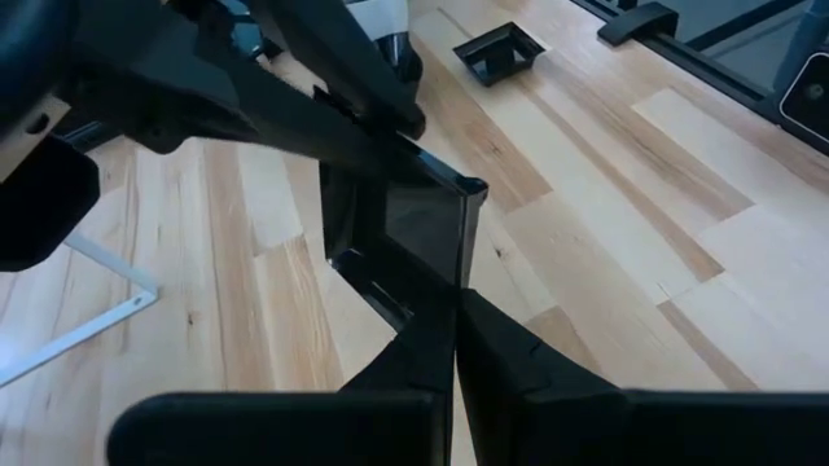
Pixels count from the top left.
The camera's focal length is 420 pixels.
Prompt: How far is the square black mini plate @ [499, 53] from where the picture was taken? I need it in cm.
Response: Roughly 38.1 cm

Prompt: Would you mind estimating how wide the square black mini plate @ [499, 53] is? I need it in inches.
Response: Roughly 2.3 in

